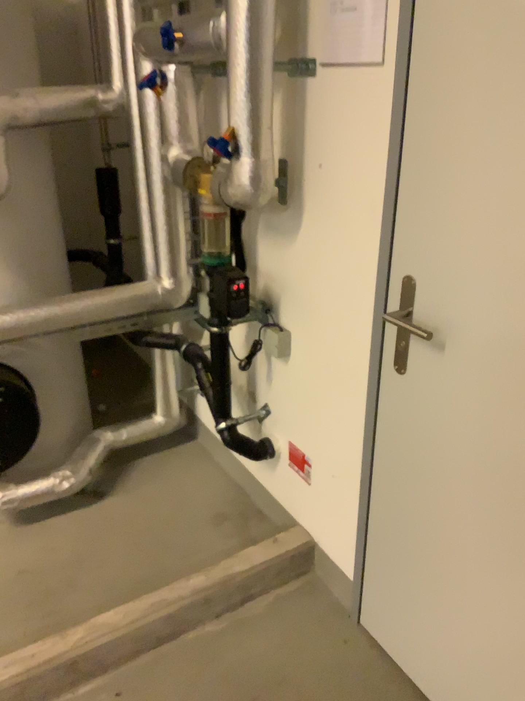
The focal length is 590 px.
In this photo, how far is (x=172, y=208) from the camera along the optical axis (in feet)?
6.83

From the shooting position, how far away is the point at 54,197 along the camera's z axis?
7.15 feet

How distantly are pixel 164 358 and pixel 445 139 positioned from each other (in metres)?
1.64

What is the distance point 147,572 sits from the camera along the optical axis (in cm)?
192

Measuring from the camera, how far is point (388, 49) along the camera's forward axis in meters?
1.17

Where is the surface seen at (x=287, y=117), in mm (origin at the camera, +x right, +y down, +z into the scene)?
(64, -560, 1466)

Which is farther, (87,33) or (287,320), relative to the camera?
(87,33)

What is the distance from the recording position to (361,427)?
154 centimetres

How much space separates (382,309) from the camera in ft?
4.39

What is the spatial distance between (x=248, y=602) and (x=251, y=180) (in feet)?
4.08

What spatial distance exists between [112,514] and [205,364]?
0.69 meters

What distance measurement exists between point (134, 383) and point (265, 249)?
155 centimetres

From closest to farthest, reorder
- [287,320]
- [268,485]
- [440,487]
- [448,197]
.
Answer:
[448,197], [440,487], [287,320], [268,485]

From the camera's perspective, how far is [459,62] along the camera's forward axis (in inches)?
40.0

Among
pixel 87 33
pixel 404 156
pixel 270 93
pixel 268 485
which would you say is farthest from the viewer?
pixel 87 33

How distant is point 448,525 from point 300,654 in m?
0.66

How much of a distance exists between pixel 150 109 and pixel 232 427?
110 cm

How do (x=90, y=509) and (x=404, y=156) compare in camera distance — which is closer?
(x=404, y=156)

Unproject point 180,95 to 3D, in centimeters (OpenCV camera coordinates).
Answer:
(-23, -71, 169)

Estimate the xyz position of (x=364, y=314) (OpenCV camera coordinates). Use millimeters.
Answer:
(248, -68, 1429)

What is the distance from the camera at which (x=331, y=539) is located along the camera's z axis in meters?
1.79

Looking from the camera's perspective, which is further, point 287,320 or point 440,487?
point 287,320

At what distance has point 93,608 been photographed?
1.79 meters
